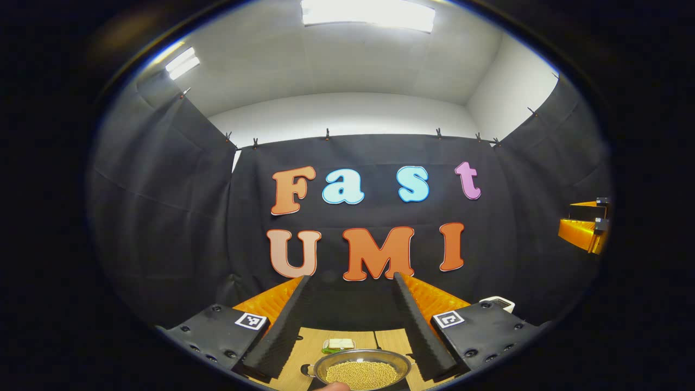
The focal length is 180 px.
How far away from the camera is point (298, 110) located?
196.8 cm

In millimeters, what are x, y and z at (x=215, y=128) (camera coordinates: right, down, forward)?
(-838, -491, 768)

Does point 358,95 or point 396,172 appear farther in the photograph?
point 358,95

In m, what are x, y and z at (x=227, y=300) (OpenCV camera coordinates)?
(-0.611, 0.600, 0.547)

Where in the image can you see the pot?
(362, 372)

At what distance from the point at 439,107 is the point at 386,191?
6.842 feet

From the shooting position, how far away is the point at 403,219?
0.753 metres

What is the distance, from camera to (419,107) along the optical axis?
1.884m

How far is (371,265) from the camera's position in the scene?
69.7cm

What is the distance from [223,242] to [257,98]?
2.495m

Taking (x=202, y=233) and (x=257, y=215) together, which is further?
(x=257, y=215)

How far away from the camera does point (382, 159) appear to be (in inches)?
35.54

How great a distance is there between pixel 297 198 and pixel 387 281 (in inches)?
25.07

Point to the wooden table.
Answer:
[312, 347]

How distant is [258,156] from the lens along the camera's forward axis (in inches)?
39.52

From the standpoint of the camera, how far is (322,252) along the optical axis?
0.739 metres

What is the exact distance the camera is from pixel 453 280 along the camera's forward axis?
636 millimetres

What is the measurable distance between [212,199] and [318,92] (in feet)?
7.364

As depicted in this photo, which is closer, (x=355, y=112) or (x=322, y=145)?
(x=322, y=145)
